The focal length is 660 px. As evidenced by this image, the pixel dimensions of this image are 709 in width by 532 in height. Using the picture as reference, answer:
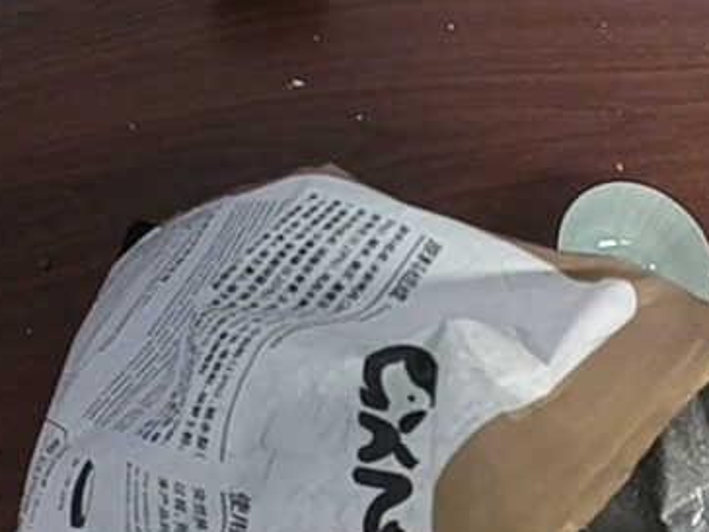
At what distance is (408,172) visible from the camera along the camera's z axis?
453mm

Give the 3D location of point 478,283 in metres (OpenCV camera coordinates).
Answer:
(0.030, 0.004, 0.155)

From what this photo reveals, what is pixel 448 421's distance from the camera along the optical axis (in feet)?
0.386

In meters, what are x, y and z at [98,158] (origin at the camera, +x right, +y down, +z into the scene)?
(-0.186, -0.076, 0.447)

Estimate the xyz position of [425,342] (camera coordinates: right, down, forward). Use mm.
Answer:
(15, 16, 138)

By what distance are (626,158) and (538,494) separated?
43.3cm

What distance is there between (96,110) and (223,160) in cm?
11.4

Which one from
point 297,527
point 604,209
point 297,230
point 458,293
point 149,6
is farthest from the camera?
point 149,6

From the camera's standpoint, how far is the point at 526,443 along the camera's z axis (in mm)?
106

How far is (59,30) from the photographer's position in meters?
0.495

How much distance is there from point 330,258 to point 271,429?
0.052m

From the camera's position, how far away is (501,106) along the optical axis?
482mm

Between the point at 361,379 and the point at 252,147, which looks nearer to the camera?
the point at 361,379

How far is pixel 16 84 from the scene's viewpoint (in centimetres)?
47.1

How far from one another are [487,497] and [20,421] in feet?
1.195

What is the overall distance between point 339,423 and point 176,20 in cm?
45.9

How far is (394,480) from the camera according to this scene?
0.394 feet

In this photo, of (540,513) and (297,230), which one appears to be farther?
(297,230)

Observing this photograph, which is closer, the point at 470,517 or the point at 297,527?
the point at 470,517

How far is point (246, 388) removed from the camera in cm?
15.0

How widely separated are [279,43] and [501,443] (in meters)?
0.447

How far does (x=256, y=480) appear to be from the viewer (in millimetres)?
136

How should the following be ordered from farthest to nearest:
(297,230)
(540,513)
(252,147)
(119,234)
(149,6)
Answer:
1. (149,6)
2. (252,147)
3. (119,234)
4. (297,230)
5. (540,513)
